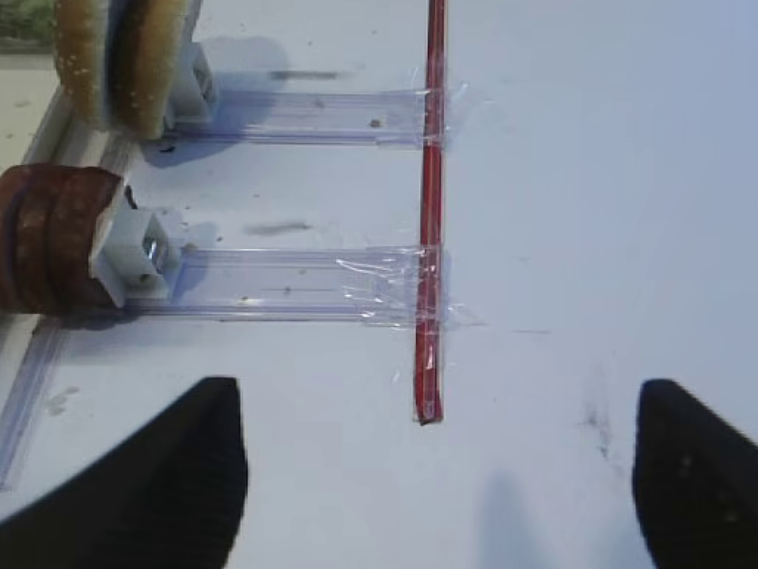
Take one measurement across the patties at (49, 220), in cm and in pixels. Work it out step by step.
Physical size ≈ 6.3 cm
Edge pixels: (48, 314), (50, 162)
Size in the image = √((50 − 48)² + (314 − 162)²) = 152 px
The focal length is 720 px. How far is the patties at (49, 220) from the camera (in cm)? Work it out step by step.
Depth = focal length × physical size / size in the image = 720 × 6.3 / 152 = 29.8 cm
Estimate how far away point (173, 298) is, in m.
0.331
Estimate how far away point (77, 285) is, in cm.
29.0
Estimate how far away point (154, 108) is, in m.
0.335
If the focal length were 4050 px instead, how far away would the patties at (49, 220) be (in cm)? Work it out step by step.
Depth = focal length × physical size / size in the image = 4050 × 6.3 / 152 = 167.9 cm
